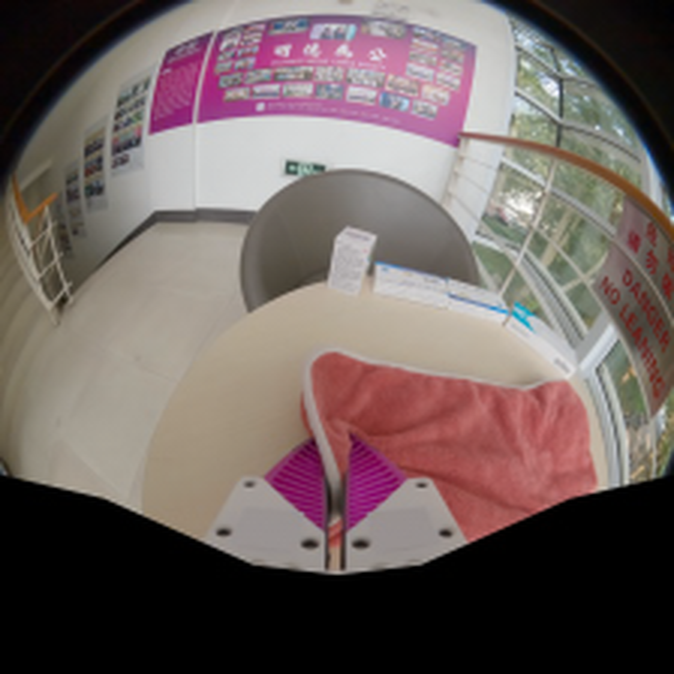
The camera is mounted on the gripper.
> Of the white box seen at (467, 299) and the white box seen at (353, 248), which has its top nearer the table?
the white box seen at (467, 299)
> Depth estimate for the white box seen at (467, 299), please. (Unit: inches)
about 14.0 in
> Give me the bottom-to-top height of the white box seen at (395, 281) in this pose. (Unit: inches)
about 0.8 in
